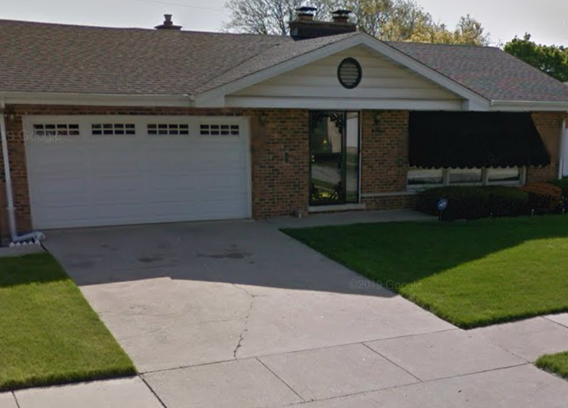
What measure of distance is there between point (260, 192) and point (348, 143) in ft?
7.81

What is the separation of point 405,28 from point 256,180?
1387 inches

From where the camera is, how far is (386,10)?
44320 mm

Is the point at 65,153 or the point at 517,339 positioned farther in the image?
the point at 65,153

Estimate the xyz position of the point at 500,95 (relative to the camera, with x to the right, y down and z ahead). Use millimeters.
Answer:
(5277, -2640, 14135)

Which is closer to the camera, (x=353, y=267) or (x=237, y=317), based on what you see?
(x=237, y=317)

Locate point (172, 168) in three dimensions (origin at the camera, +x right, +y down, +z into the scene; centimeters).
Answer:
(-228, -74, 1219)

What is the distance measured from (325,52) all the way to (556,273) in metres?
6.00

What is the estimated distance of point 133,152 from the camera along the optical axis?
11803mm

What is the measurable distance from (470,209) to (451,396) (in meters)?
8.55

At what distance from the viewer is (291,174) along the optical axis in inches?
515

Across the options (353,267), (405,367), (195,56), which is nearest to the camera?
(405,367)

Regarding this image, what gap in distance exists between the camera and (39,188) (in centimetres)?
1121

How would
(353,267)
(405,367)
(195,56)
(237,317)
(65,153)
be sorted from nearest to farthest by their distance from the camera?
1. (405,367)
2. (237,317)
3. (353,267)
4. (65,153)
5. (195,56)

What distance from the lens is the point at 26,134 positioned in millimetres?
10936

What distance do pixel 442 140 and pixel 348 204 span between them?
9.09ft

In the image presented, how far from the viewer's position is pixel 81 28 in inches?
576

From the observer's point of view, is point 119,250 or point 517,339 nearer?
point 517,339

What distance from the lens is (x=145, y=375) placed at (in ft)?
18.5

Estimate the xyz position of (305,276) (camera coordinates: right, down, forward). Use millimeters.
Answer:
(331, 1084, 8907)

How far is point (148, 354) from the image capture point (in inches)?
240

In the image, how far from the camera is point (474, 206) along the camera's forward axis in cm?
1330

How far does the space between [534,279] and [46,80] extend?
8.93m
